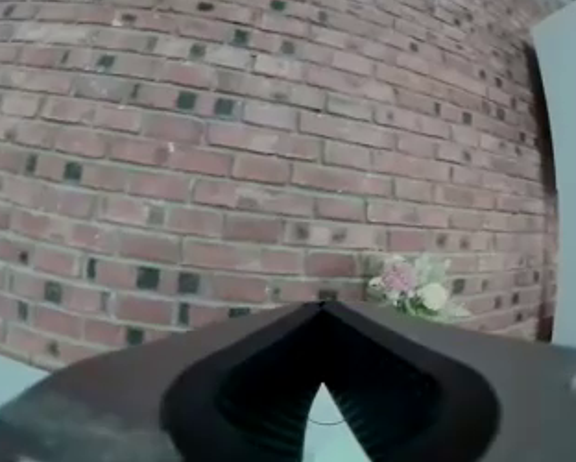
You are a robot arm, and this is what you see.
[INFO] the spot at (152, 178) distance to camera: 497 millimetres.
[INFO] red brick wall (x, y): (196, 89)
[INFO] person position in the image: Not in the image.
